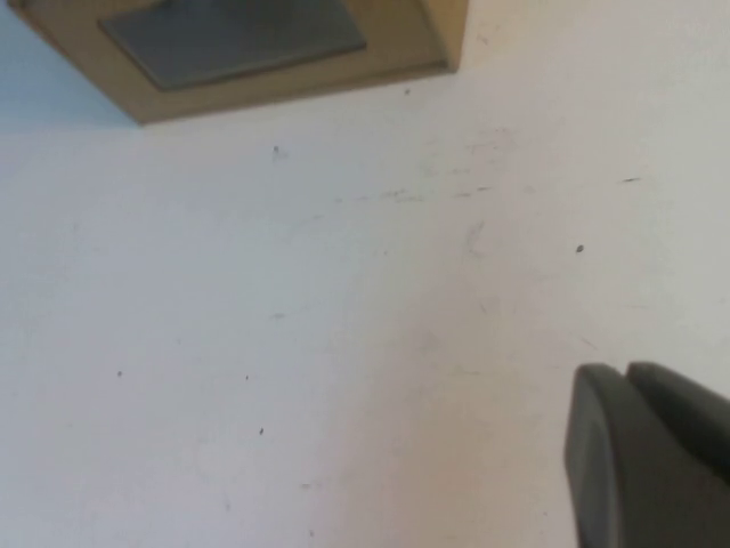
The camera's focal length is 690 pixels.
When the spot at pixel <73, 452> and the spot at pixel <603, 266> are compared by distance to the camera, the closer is the spot at pixel <603, 266>.
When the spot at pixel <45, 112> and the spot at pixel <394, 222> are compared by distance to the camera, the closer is the spot at pixel <394, 222>.
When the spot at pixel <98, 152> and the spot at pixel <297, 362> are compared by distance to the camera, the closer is the spot at pixel <297, 362>.
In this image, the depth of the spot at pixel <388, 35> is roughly 44 cm.
